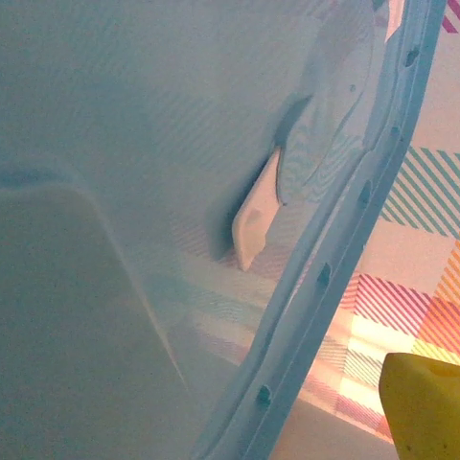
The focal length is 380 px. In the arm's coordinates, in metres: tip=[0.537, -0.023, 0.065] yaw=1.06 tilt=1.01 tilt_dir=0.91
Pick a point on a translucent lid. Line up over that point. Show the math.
Translucent lid: at (115, 241)
Spot straight below the gripper: (135, 324)
Gap right in the image ≈ 0.000 m
Gap up in the image ≈ 0.028 m
Image right, in the arm's axes = (cos(yaw), sin(yaw)) = (cos(1.06), sin(1.06)) = (0.489, 0.872)
Image up, in the arm's axes = (-sin(yaw), cos(yaw)) = (-0.872, 0.489)
Move = gap right × image right + gap up × image up = 0.000 × (0.489, 0.872) + 0.028 × (-0.872, 0.489) = (-0.024, 0.014) m
Target = tip + move = (0.537, -0.023) + (-0.024, 0.014) = (0.513, -0.009) m
Length of the move = √((-0.024)² + 0.014²) = 0.028 m
Already lined up (within 0.02 m)? 0.028 ≥ 0.02, so no
